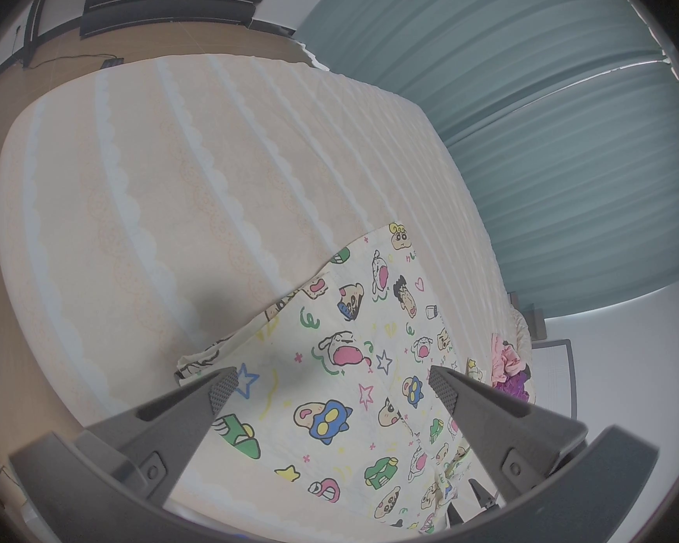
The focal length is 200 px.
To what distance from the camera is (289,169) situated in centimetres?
20.8

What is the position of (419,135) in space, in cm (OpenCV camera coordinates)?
(30.3, -50.8, 64.3)

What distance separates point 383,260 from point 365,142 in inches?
9.61

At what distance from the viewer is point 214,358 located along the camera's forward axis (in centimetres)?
10.3

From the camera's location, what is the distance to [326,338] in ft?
0.54

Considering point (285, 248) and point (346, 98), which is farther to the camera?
point (346, 98)

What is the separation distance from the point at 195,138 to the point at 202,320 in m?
0.17

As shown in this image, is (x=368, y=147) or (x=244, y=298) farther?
(x=368, y=147)

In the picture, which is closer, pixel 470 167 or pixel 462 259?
pixel 462 259

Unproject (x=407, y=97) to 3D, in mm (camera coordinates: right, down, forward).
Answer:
(491, -1238, 1124)

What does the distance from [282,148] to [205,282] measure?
175 millimetres

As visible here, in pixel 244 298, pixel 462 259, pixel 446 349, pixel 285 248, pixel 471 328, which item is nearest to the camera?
pixel 244 298

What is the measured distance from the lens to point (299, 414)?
0.14 metres

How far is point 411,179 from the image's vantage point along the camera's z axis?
430 mm

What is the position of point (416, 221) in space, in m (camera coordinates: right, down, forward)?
(0.151, -0.099, 0.380)

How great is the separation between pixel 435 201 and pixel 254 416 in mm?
579

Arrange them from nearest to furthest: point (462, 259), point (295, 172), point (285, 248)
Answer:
point (285, 248)
point (295, 172)
point (462, 259)

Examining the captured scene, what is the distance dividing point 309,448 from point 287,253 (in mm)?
174

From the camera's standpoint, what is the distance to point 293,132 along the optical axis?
228 mm

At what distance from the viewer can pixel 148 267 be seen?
104mm

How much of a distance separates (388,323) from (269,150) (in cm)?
24.7

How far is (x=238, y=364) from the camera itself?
0.11 meters

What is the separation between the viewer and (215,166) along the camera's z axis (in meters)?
0.15
